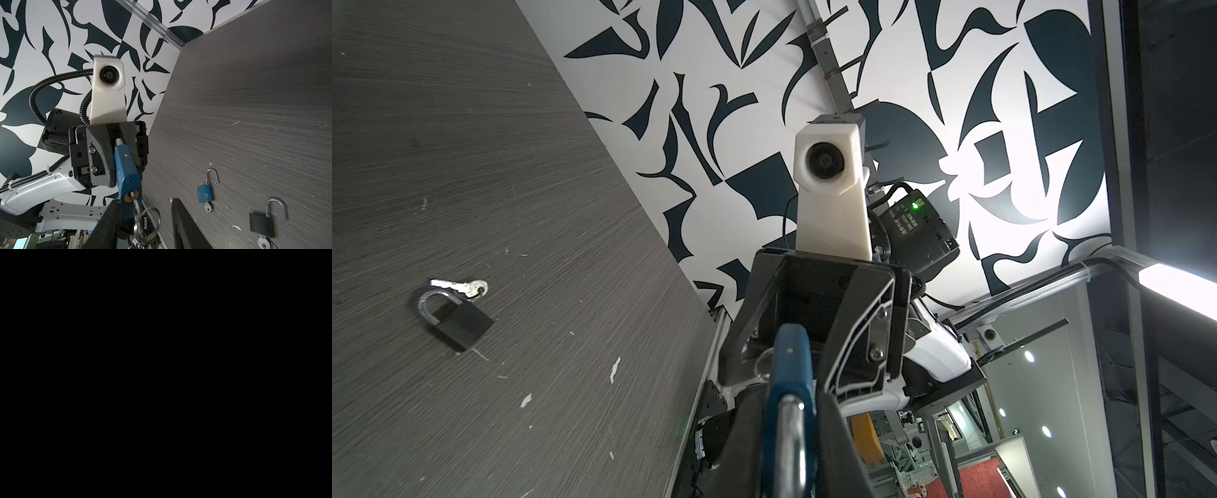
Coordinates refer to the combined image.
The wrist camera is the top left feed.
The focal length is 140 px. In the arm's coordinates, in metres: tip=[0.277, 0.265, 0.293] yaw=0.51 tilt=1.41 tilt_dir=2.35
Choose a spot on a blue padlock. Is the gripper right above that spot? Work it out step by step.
Blue padlock: pixel (128, 172)
Going straight down, the gripper lands at: (144, 206)
Error right in the picture ≈ 0.009 m (as if seen from straight overhead; perspective puts the point's pixel left of the landing spot)
Error up in the picture ≈ 0.013 m
Picture right, in the arm's axes = (cos(yaw), sin(yaw)) = (cos(0.51), sin(0.51)) = (0.873, 0.488)
Picture up, in the arm's axes = (-sin(yaw), cos(yaw)) = (-0.488, 0.873)
Move = error right · picture right + error up · picture up = 0.009 · (0.873, 0.488) + 0.013 · (-0.488, 0.873) = (0.002, 0.016) m
Target = tip + move = (0.277, 0.265) + (0.002, 0.016) = (0.279, 0.281) m
Distance to move = √(0.002² + 0.016²) = 0.016 m
Lined up (within 0.02 m)? 0.016 < 0.02, so yes
